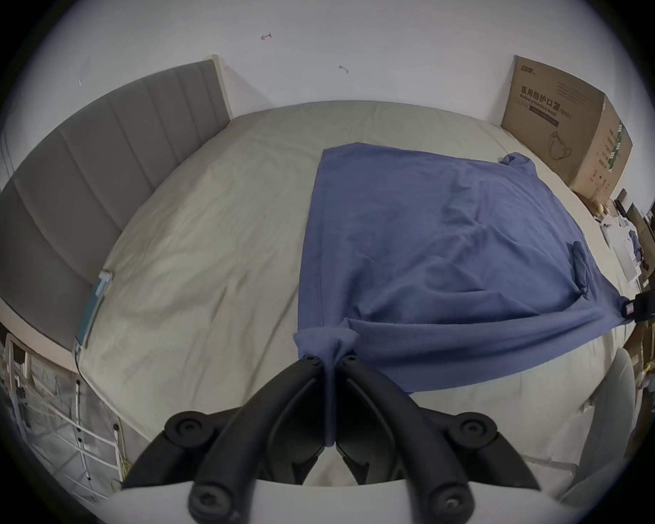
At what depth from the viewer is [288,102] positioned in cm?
76.6

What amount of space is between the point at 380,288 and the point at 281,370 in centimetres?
11.6

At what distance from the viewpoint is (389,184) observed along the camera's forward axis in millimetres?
292

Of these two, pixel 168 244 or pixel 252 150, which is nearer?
pixel 168 244

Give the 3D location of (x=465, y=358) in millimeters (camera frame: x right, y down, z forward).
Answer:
(111, 79, 126)

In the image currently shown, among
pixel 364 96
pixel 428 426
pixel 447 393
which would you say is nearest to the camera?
pixel 428 426

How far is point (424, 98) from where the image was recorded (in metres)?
0.694

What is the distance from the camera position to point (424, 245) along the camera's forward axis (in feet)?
0.684

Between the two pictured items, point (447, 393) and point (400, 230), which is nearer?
point (447, 393)

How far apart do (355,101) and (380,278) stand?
0.921 metres

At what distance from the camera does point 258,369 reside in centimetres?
15.7

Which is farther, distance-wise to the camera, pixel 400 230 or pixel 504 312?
pixel 400 230

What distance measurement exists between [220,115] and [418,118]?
32.79 inches

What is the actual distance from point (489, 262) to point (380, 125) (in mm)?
502

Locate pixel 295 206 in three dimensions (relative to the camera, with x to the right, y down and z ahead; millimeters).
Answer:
(-47, -81, 285)

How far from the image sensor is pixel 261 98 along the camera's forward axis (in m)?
0.742

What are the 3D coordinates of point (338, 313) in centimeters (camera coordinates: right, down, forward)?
(0.9, 4.3, 16.4)

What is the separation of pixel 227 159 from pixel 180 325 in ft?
1.376

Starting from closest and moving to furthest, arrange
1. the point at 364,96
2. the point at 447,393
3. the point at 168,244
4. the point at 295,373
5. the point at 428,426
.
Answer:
1. the point at 428,426
2. the point at 295,373
3. the point at 447,393
4. the point at 168,244
5. the point at 364,96

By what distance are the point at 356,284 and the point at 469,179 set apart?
309mm

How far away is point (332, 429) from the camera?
7.6 cm

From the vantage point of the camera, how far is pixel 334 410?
8.1 cm

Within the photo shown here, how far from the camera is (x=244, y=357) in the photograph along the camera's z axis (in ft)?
0.539
